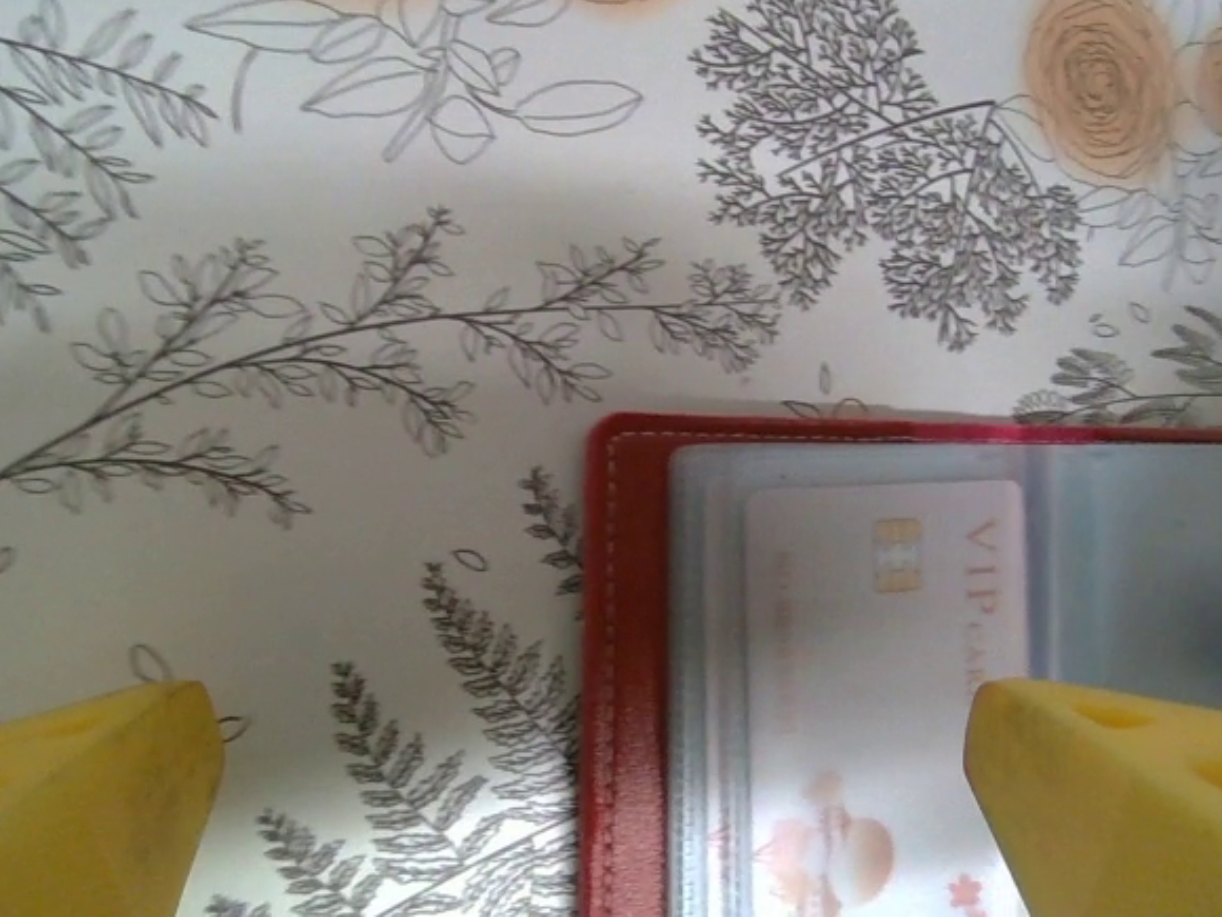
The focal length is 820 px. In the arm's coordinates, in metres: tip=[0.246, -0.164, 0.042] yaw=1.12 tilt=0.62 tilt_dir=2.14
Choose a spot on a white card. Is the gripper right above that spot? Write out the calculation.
White card: at (854, 665)
Going straight down, the gripper lands at: (551, 657)
Gap right in the image ≈ 0.048 m
Gap up in the image ≈ -0.005 m
Image right, in the arm's axes = (cos(yaw), sin(yaw)) = (cos(1.12), sin(1.12)) = (0.436, 0.900)
Image up, in the arm's axes = (-sin(yaw), cos(yaw)) = (-0.900, 0.436)
Move = gap right × image right + gap up × image up = 0.048 × (0.436, 0.900) + (-0.005) × (-0.900, 0.436) = (0.025, 0.041) m
New position = tip + move = (0.246, -0.164) + (0.025, 0.041) = (0.271, -0.123) m
Length of the move = √(0.025² + 0.041²) = 0.048 m
Lined up (within 0.02 m)? 0.048 ≥ 0.02, so no
